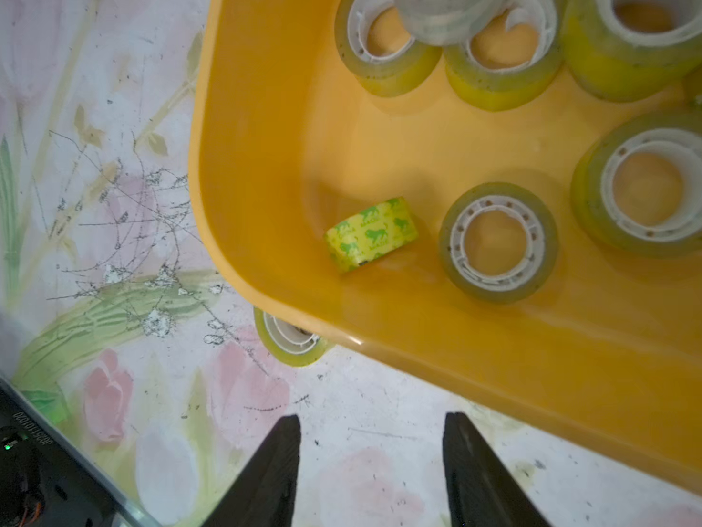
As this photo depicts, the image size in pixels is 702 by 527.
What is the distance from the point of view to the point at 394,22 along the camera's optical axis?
15.4 centimetres

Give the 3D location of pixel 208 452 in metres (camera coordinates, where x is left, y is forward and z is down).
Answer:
(0.092, 0.218, 0.113)

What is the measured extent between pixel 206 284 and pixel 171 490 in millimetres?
137

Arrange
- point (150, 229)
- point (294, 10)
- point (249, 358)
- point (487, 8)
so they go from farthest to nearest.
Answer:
point (150, 229)
point (249, 358)
point (294, 10)
point (487, 8)

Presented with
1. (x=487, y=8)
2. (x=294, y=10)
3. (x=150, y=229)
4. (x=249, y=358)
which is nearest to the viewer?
(x=487, y=8)

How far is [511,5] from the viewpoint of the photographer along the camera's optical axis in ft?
0.41

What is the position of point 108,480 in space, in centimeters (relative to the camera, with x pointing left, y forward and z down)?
(18.1, 25.6, 15.1)

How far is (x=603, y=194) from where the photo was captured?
4.46 inches

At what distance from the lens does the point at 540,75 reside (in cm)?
11.9

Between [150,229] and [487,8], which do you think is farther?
[150,229]

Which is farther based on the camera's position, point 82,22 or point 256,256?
point 82,22

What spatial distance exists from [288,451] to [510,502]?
5.3cm

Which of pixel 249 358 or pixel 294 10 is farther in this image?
pixel 249 358

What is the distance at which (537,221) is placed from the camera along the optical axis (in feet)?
0.40

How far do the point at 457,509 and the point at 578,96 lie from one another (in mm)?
149

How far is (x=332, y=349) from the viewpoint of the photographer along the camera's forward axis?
0.587ft

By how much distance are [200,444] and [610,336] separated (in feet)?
0.79

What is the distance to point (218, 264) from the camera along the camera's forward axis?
0.12 metres

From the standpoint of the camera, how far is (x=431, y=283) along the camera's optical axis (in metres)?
0.15

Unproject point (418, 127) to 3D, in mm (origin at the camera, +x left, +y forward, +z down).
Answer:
(-33, 155, -63)

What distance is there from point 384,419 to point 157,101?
23.4 centimetres

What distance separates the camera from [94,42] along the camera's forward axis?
23.6 centimetres

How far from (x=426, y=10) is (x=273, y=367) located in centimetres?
18.3
